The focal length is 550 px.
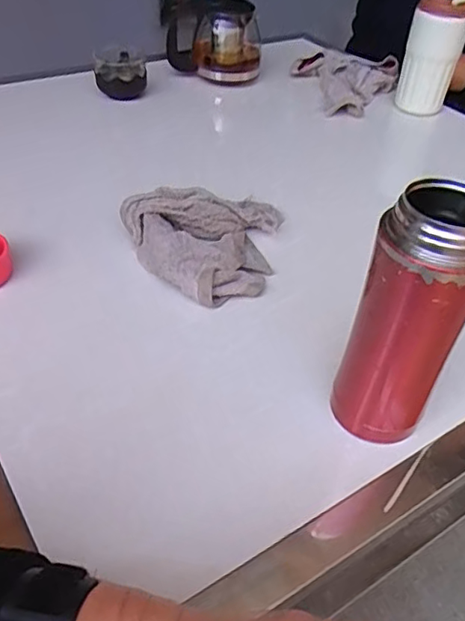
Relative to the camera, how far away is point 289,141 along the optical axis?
106.9 cm

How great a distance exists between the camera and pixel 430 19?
30.97 inches

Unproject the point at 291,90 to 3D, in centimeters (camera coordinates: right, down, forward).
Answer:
(10.3, -38.4, 98.2)

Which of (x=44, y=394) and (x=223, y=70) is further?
(x=223, y=70)

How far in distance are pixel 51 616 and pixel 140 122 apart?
83.9 cm

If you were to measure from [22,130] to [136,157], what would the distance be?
205 millimetres

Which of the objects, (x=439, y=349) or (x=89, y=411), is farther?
(x=89, y=411)

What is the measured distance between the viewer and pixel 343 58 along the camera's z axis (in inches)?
37.48

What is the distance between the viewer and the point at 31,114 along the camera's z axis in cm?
95.2

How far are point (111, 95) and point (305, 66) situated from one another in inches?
13.40

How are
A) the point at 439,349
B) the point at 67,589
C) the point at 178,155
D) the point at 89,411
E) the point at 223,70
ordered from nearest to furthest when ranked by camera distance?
1. the point at 67,589
2. the point at 439,349
3. the point at 89,411
4. the point at 223,70
5. the point at 178,155

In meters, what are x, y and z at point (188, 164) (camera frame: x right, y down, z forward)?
(-0.086, -0.282, 1.077)

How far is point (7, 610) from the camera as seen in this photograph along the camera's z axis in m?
0.25

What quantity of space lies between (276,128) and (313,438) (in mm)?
761

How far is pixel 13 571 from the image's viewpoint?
0.27 metres

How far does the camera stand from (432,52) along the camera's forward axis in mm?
812

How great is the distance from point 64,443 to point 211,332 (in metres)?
0.16

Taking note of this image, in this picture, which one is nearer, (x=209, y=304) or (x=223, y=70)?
(x=209, y=304)

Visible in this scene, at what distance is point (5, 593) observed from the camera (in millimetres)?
254

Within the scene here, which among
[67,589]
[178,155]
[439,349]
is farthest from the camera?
[178,155]

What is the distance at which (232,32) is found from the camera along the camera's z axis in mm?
893

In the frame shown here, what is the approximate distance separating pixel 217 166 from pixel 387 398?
81.3cm

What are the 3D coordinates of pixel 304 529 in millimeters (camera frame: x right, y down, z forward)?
(47, 143, 350)
